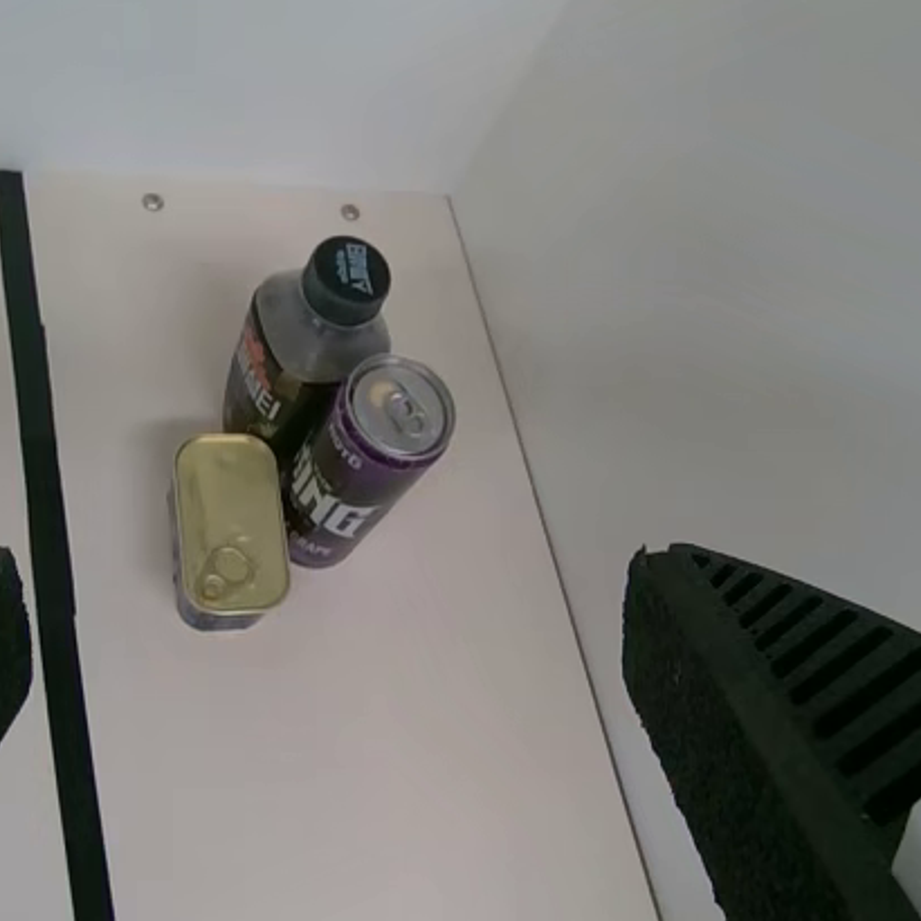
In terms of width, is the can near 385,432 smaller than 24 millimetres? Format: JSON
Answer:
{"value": false}
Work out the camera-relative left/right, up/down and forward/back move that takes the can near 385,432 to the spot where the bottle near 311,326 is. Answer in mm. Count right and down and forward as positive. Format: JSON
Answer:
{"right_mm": -36, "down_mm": -53, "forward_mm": 24}
